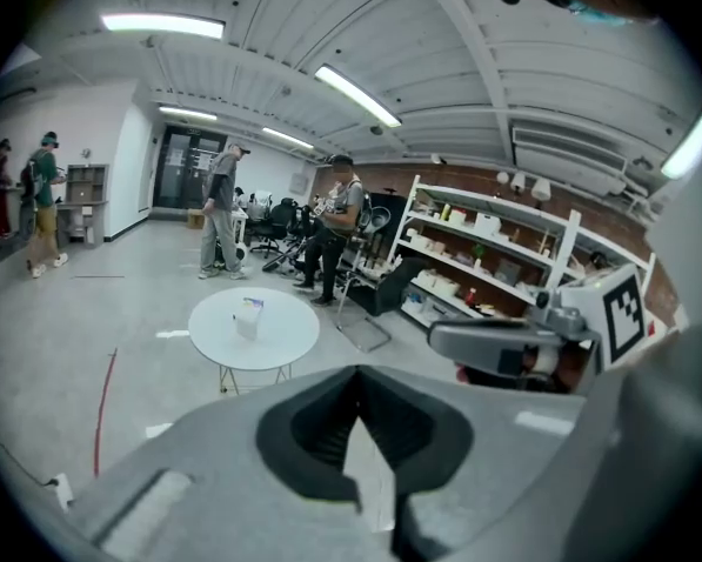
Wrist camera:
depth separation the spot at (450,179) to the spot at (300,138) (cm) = 91
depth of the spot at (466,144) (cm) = 214
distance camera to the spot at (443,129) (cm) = 205
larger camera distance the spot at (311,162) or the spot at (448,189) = spot at (311,162)
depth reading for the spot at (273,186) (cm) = 469
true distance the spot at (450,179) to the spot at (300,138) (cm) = 342
